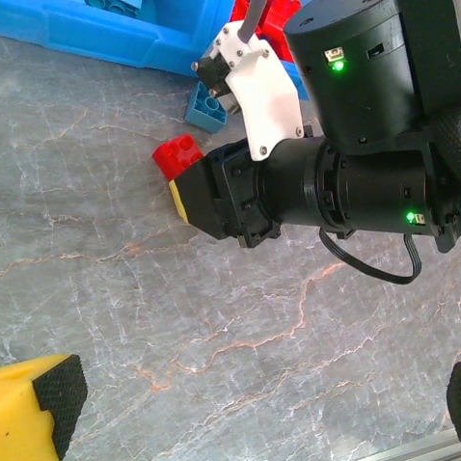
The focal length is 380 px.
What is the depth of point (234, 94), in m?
0.223
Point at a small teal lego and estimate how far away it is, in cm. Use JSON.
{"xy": [205, 113], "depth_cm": 33.7}
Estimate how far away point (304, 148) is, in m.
0.217
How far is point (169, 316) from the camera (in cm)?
28.7
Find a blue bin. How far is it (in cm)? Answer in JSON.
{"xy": [169, 34], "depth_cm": 28.6}
